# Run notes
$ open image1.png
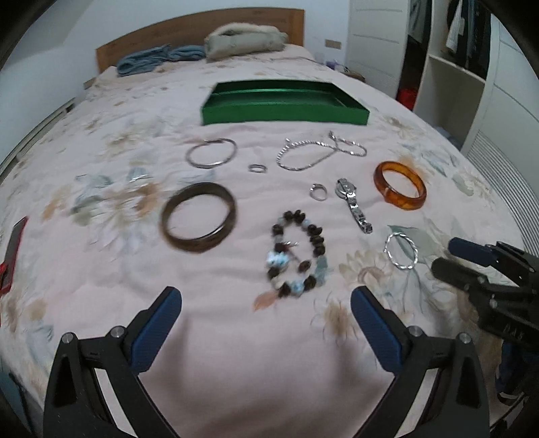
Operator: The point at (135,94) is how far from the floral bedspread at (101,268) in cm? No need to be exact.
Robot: 85
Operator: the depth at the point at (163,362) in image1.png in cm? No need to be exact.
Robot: 11
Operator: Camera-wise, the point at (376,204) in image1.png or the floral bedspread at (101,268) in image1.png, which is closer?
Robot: floral bedspread at (101,268) in image1.png
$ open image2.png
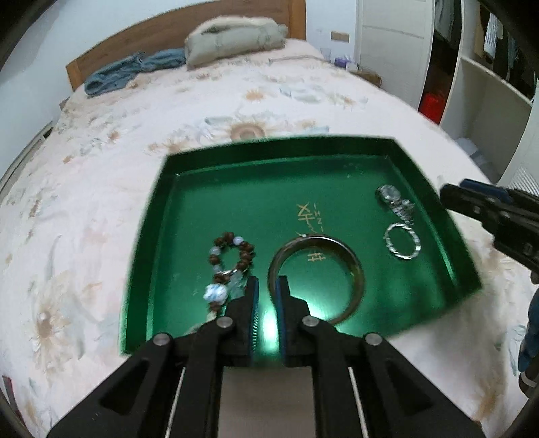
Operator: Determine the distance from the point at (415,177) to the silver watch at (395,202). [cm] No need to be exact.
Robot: 5
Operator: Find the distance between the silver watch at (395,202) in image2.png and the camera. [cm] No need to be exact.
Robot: 19
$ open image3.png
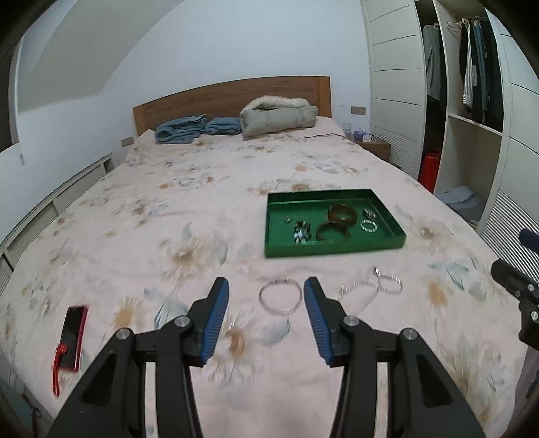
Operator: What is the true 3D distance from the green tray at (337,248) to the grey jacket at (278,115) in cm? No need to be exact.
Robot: 119
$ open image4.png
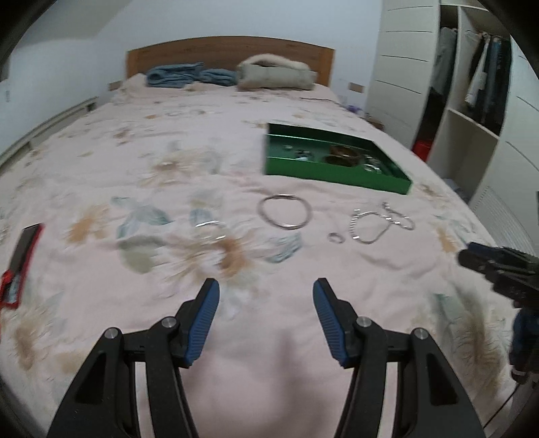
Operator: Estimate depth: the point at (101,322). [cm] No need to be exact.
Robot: 13
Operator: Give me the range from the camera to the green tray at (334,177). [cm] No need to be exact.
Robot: 34
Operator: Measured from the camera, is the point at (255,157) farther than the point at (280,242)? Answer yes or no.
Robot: Yes.
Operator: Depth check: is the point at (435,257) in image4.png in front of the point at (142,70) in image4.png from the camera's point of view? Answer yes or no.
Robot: Yes.
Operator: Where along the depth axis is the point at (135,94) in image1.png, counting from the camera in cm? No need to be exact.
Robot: 60
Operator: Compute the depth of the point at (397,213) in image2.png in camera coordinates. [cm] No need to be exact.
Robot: 19
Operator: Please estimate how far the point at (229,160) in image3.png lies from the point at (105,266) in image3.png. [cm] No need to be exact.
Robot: 75
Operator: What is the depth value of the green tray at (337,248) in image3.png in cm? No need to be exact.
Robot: 38
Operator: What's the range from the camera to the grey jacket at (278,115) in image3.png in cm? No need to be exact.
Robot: 125
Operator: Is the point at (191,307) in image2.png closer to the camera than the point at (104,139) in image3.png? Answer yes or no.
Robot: Yes.
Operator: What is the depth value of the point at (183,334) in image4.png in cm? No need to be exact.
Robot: 7
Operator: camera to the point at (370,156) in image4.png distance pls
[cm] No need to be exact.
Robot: 48
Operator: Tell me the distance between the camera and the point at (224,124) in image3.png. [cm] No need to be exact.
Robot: 140
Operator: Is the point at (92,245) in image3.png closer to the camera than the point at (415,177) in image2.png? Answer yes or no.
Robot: No.
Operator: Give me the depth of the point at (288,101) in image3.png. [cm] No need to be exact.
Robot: 131
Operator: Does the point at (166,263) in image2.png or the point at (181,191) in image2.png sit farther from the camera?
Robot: point at (181,191) in image2.png
